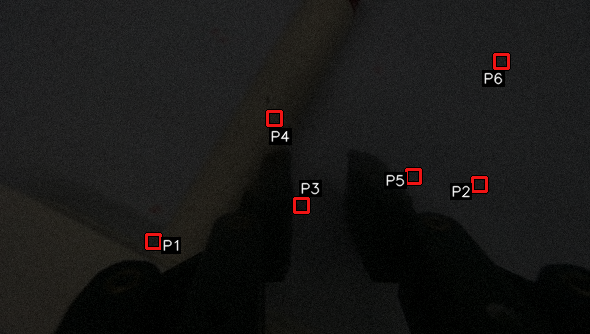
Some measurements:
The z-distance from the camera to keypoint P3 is eleven centimetres.
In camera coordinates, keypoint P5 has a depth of twelve centimetres.
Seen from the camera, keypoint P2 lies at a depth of twelve centimetres.
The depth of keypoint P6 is fourteen centimetres.
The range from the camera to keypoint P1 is eleven centimetres.
